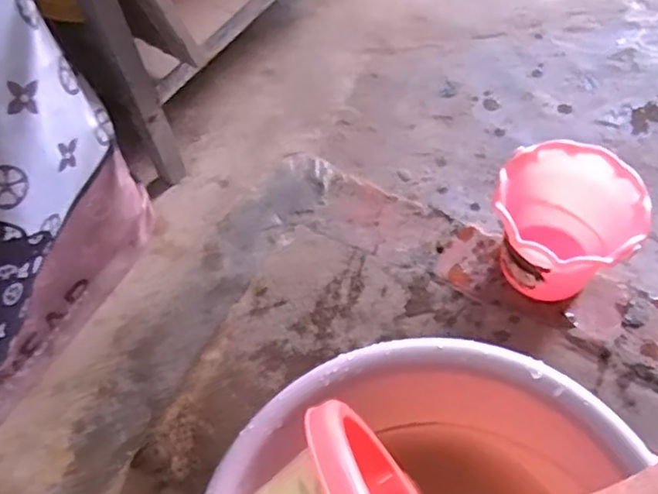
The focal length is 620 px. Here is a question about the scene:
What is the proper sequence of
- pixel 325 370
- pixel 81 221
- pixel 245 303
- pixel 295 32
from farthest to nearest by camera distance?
pixel 295 32
pixel 245 303
pixel 81 221
pixel 325 370

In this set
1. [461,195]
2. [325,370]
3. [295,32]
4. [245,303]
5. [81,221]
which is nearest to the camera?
[325,370]

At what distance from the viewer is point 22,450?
73.6 cm

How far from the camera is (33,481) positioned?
718 mm

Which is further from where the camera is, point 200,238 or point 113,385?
point 200,238

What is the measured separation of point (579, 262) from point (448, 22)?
59.7 centimetres

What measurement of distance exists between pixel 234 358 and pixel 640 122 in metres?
0.70

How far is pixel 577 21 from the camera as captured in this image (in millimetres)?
1081

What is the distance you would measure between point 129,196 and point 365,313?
0.33 metres

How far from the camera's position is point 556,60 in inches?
40.06

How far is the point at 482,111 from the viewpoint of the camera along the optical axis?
97.4 cm

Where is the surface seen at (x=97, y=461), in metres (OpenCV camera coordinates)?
(-0.265, 0.246, 0.719)

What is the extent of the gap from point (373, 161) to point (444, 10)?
360 mm

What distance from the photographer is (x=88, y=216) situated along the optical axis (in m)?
0.73

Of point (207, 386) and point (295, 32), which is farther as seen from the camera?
point (295, 32)

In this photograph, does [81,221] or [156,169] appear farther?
[156,169]

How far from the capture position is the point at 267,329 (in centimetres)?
78.8

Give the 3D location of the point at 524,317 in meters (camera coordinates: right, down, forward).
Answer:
(0.244, 0.087, 0.760)

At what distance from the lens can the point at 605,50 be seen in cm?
102.4

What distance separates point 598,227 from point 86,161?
0.61m

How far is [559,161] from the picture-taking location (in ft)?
2.37

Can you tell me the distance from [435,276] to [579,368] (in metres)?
0.21

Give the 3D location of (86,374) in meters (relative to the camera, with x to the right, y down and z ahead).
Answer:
(-0.298, 0.156, 0.768)
